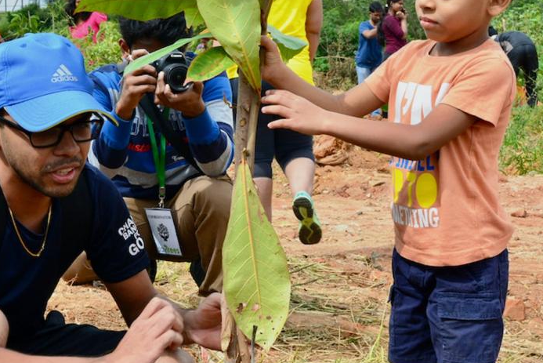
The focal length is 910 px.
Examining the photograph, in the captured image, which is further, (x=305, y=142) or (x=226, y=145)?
(x=305, y=142)

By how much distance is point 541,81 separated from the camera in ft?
51.8

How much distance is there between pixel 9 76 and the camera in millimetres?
1994

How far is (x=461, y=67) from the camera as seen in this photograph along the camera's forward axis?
2123 millimetres

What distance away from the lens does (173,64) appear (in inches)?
114

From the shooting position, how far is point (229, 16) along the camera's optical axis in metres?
1.56

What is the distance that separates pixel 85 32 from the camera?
7.47 meters

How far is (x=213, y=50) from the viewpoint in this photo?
1.64 meters

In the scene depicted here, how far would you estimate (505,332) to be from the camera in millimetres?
3900

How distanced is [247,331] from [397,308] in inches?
33.1

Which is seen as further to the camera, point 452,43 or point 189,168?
point 189,168

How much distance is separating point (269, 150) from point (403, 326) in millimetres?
1892

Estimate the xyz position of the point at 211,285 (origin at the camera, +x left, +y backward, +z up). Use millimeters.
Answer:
(236, -3556, -408)

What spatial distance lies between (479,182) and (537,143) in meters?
7.50

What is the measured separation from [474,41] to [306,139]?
6.47 ft

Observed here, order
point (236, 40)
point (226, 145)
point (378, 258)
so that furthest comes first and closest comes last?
point (378, 258)
point (226, 145)
point (236, 40)

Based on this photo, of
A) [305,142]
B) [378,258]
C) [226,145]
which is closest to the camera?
[226,145]

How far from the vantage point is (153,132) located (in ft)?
11.1

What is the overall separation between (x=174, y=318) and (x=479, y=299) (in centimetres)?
71

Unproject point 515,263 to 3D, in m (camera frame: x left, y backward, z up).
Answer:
(-1.40, -5.25, -0.47)

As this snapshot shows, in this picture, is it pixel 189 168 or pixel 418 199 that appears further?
pixel 189 168

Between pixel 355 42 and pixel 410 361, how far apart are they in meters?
17.7

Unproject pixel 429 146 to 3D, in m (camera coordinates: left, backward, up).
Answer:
(-0.35, -2.05, 0.08)
